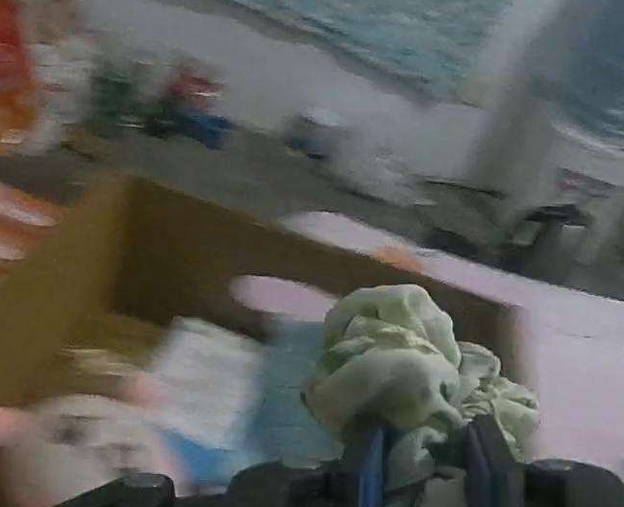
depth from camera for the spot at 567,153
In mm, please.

Approximately 1742 millimetres.

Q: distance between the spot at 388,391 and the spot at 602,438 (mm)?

About 509 millimetres.

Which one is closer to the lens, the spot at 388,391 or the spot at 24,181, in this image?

the spot at 388,391

